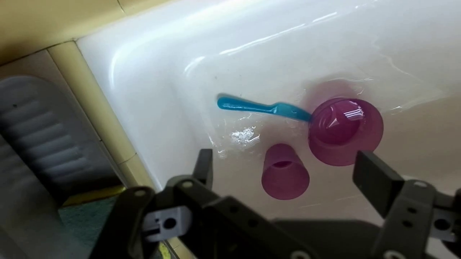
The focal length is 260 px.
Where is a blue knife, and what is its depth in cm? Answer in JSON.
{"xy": [263, 106], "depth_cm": 46.0}
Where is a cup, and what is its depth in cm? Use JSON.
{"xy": [285, 176], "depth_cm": 45.7}
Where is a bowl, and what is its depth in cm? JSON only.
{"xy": [345, 133], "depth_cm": 47.3}
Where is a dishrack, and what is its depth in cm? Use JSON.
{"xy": [40, 122], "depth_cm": 24.9}
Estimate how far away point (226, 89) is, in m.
0.449
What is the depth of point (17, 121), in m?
0.250
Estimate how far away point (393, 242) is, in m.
0.074
